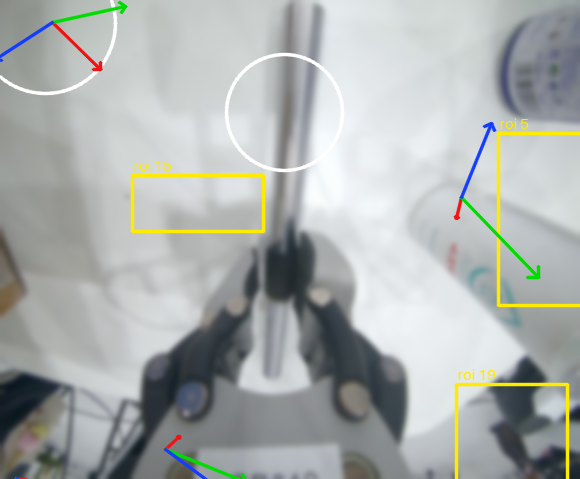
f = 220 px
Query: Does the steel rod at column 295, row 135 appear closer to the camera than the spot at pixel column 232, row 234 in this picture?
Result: Yep.
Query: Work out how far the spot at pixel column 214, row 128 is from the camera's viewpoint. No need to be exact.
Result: The distance between the camera and the spot at pixel column 214, row 128 comes out to 4 inches.
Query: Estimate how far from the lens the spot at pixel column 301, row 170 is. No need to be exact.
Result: Along the camera's viewing axis, the spot at pixel column 301, row 170 is 4 inches out.
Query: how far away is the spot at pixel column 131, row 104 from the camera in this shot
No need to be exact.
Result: Measured from the camera, the spot at pixel column 131, row 104 is 4 inches away.
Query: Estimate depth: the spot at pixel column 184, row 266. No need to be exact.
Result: In this image, the depth of the spot at pixel column 184, row 266 is roughly 6 inches.
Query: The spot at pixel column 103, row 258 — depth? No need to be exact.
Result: The spot at pixel column 103, row 258 appears at a camera distance of 6 inches.
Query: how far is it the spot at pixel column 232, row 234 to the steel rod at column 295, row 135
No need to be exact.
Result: The direct distance between the spot at pixel column 232, row 234 and the steel rod at column 295, row 135 works out to 3 inches.
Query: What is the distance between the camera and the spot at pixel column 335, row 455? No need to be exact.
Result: The estimated depth of the spot at pixel column 335, row 455 from the camera is 2 inches.
